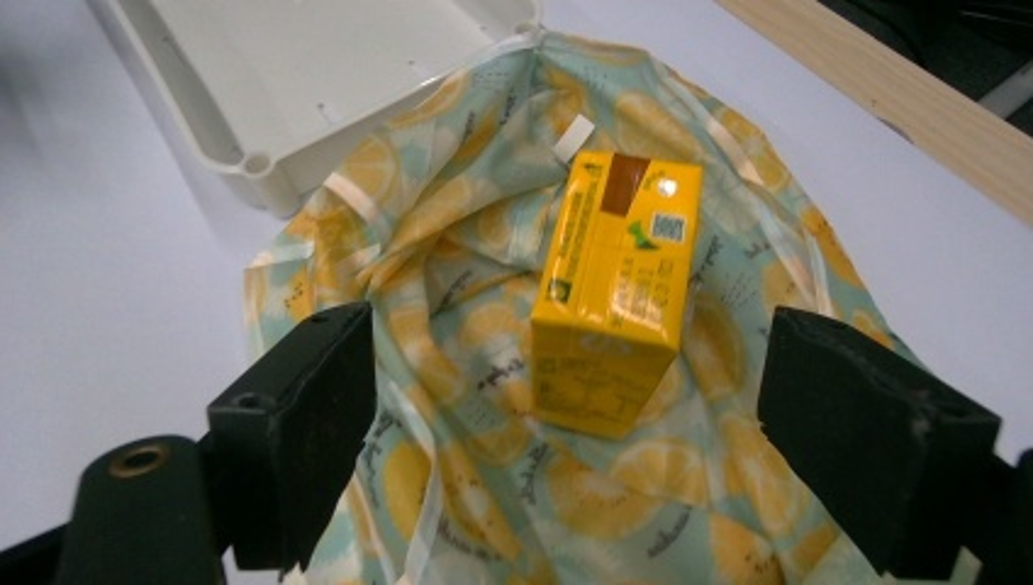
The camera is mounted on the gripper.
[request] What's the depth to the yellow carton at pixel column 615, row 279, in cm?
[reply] 14.7 cm
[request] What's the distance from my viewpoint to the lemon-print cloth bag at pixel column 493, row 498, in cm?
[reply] 19.3 cm
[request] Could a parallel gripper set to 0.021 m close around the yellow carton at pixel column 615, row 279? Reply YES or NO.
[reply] NO
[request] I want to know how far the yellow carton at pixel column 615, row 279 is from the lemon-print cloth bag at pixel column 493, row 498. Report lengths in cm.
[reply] 9.9 cm
